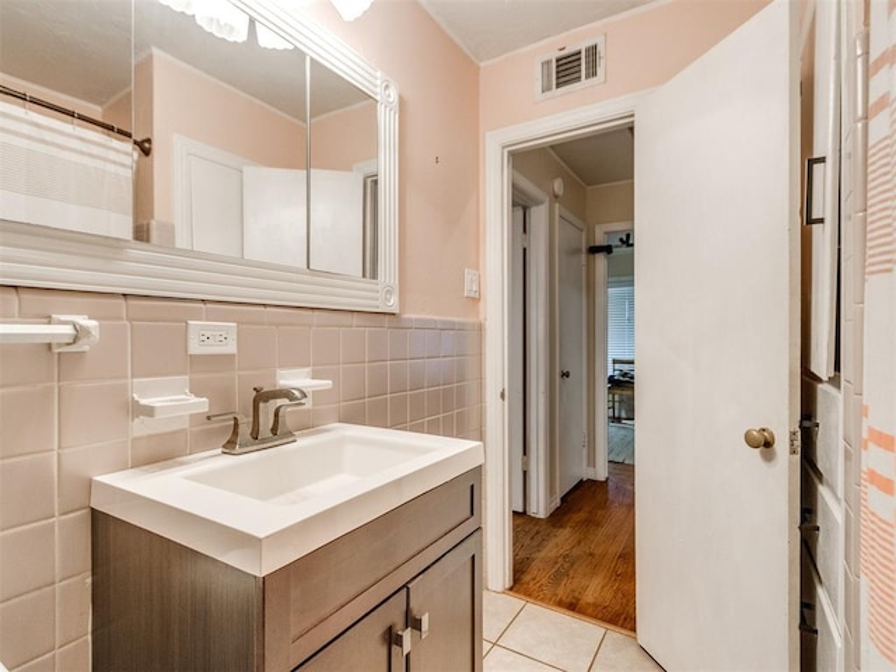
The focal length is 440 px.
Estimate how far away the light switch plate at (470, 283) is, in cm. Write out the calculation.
Opposite edges: (471, 269), (471, 298)
Physical span: about 13.1 cm
Span in the image = 298 - 269 = 29 px
Distance from the camera = focal length * physical span / span in the image = 440 * 13.1 / 29 = 198.8 cm
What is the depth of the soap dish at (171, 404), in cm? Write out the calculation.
Opposite edges: (134, 407), (209, 404)
Physical span: about 14.5 cm
Span in the image = sqrt((209 - 134)^2 + (407 - 404)^2) = 75 px
Distance from the camera = focal length * physical span / span in the image = 440 * 14.5 / 75 = 85.1 cm
